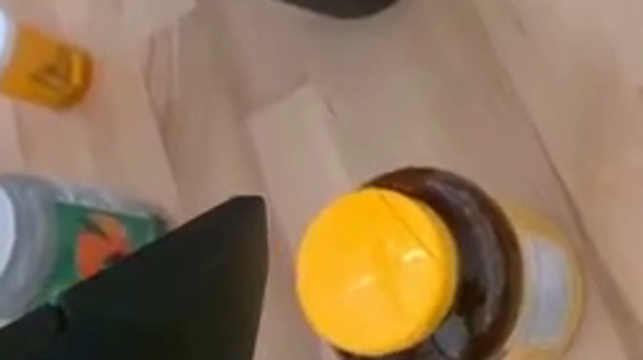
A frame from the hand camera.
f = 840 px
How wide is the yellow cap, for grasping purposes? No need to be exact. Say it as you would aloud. Five centimetres.
